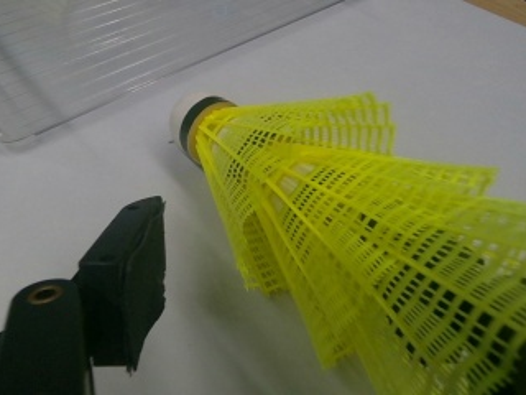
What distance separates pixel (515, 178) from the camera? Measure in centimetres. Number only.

16.7

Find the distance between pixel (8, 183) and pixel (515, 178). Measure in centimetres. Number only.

21.5

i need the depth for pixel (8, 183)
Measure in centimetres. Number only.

13.3

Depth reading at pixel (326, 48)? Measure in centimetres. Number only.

21.2

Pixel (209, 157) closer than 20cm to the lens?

yes

